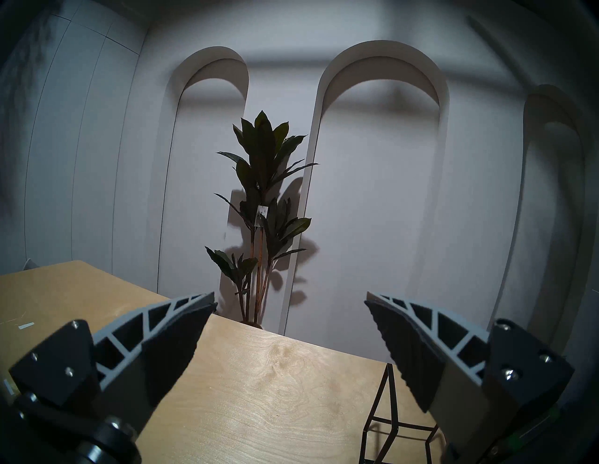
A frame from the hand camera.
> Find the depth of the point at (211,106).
176.2 centimeters
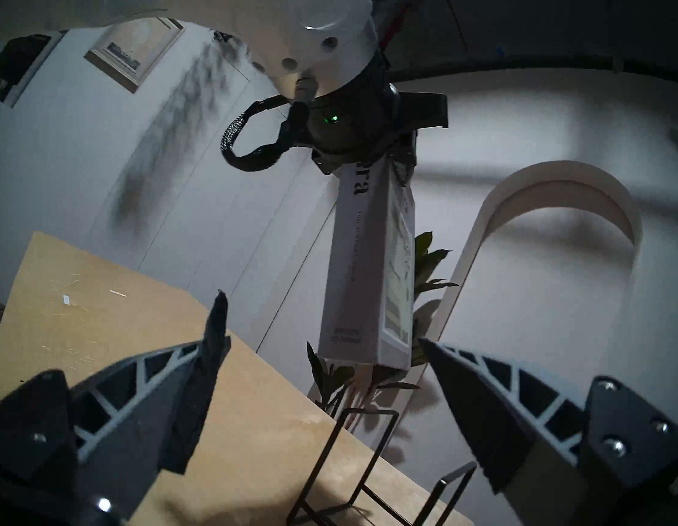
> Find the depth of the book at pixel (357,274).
23.6 centimeters
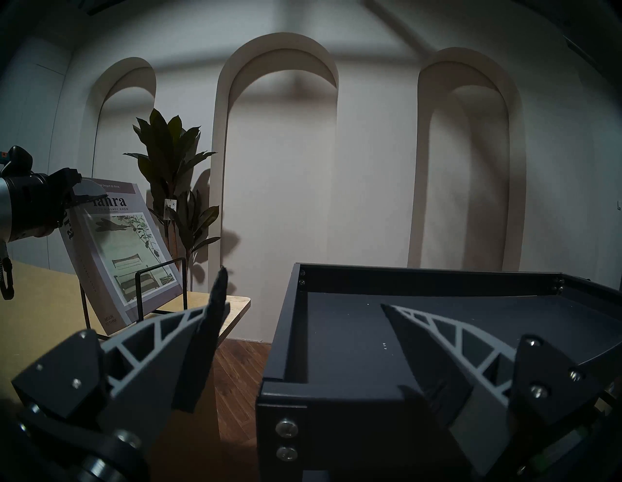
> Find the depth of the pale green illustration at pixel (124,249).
32.4 centimeters
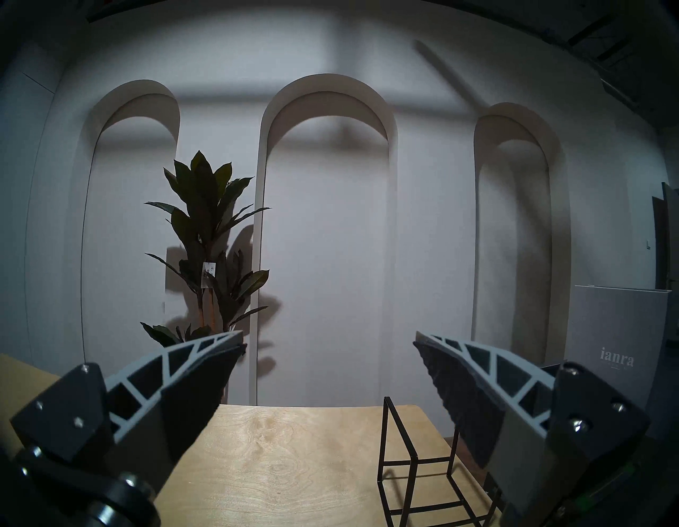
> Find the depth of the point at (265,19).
141.8 centimeters
